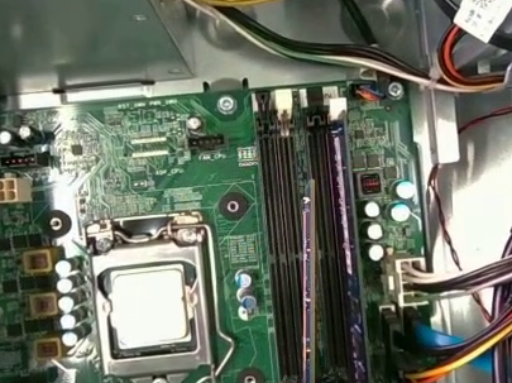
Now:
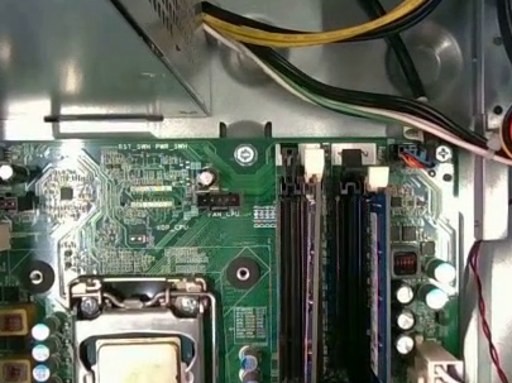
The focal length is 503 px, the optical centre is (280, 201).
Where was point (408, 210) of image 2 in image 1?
[371, 141]
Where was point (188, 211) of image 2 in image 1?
[182, 157]
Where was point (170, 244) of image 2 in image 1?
[168, 186]
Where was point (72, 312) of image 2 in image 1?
[89, 251]
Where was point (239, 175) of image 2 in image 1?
[223, 122]
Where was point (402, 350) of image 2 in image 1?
[374, 258]
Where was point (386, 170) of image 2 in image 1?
[344, 101]
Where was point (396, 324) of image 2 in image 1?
[366, 235]
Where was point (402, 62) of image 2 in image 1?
[354, 17]
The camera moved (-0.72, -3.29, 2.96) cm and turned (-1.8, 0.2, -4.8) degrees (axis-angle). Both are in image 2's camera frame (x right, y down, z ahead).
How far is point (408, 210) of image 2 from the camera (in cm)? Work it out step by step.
In image 1: (371, 141)
Lens distortion: small
With the camera's turn undone = (371, 141) rotated by (1.8, -0.2, 4.8) degrees = (375, 133)
Parallax in y = 133 - 210 = -77 px
Pixels from centre = 133 - 201 = -68 px
Depth = (focal length * move down - pixels from centre * move ahead) / parallax = (503 * (-3.29) - (-68) * 2.96) / (-77) = (-1654.87 - (-201.28)) / (-77) = -1453.59 / (-77) = 18.9 cm
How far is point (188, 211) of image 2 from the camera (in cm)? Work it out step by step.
In image 1: (182, 157)
Lens distortion: small
With the camera's turn undone = (182, 157) rotated by (1.8, -0.2, 4.8) degrees = (185, 133)
Parallax in y = 133 - 211 = -78 px
Pixels from centre = 133 - 201 = -68 px
Depth = (focal length * move down - pixels from centre * move ahead) / parallax = (503 * (-3.29) - (-68) * 2.96) / (-78) = (-1654.87 - (-201.28)) / (-78) = -1453.59 / (-78) = 18.6 cm
